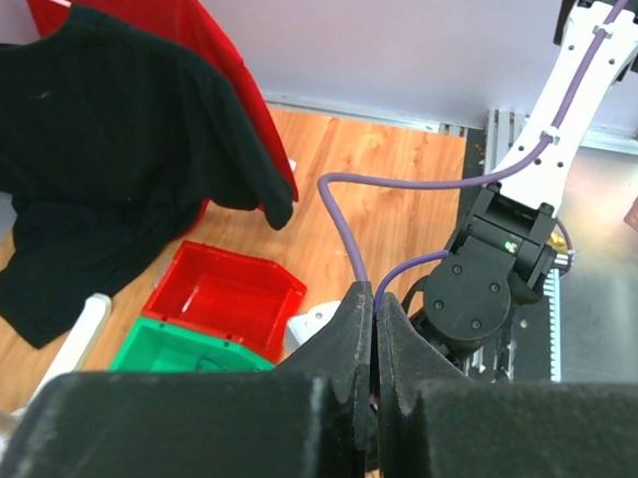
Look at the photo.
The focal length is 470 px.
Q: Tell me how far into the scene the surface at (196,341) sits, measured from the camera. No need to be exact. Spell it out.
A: sixty centimetres
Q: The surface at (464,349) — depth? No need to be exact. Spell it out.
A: thirty-two centimetres
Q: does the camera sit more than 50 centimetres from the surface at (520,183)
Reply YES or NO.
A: NO
